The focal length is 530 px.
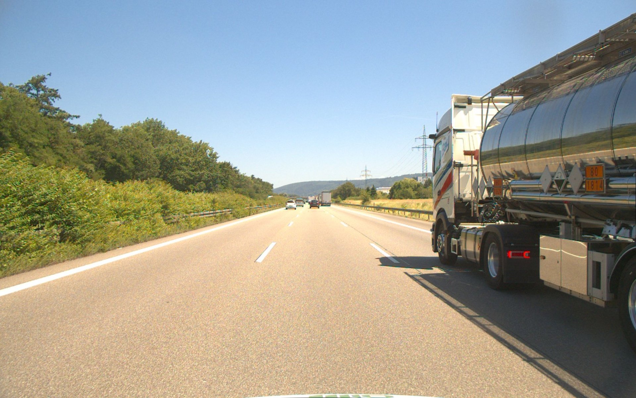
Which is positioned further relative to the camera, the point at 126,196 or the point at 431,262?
the point at 126,196

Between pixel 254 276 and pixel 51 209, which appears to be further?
pixel 51 209

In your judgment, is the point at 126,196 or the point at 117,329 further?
the point at 126,196

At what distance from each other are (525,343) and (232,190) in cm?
4343

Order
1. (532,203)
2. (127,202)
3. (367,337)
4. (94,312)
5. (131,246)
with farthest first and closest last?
(127,202), (131,246), (532,203), (94,312), (367,337)

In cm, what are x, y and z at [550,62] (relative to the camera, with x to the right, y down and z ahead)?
(352, -196, 827)

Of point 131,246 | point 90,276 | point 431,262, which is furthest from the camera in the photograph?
point 131,246

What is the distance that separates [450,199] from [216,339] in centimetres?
810

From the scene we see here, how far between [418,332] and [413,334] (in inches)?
6.4

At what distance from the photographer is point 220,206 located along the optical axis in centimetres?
3560

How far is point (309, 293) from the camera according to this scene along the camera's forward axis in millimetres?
8988

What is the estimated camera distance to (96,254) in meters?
14.6

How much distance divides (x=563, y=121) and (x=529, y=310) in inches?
102

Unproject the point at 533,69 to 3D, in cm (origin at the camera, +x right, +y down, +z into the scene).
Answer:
(349, -199, 887)

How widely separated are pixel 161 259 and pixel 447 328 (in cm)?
934

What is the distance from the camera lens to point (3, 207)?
36.6ft

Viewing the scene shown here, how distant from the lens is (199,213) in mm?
30596

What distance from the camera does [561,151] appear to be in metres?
7.42

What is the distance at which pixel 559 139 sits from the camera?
756 cm

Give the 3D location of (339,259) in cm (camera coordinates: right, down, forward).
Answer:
(42, 159, 1397)

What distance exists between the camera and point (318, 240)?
20.9 meters

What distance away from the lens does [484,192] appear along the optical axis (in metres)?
11.5

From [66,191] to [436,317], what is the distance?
1079 centimetres
